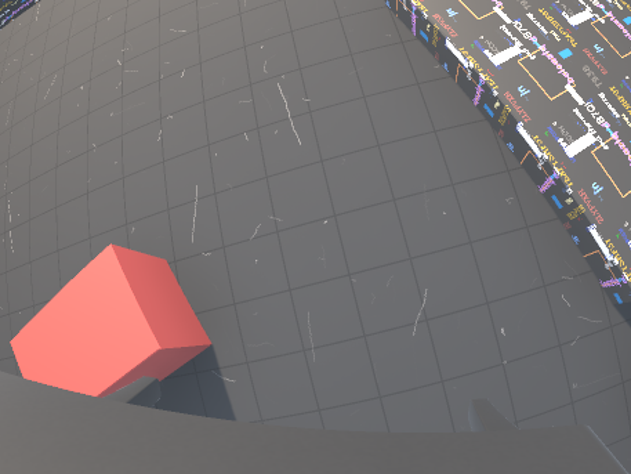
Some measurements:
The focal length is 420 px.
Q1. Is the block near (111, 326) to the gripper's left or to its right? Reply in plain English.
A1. The side of the gripper that the block near (111, 326) is on is the left.

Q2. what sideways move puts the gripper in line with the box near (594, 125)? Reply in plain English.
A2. The off-center distance of the box near (594, 125) from the gripper centerline is 4.6 inches right.

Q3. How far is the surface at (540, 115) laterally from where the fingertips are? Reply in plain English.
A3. The side offset from the fingertips to the surface at (540, 115) works out to 3.6 inches right.

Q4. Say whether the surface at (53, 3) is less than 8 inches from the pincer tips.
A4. No.

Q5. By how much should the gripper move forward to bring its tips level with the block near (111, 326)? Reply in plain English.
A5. Moving straight along its axis, the tool tip reaches the level of the block near (111, 326) after 1.7 inches.

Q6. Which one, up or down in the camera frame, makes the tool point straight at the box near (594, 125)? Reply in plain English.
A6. To be aimed dead at the box near (594, 125), I should move in my camera view up.

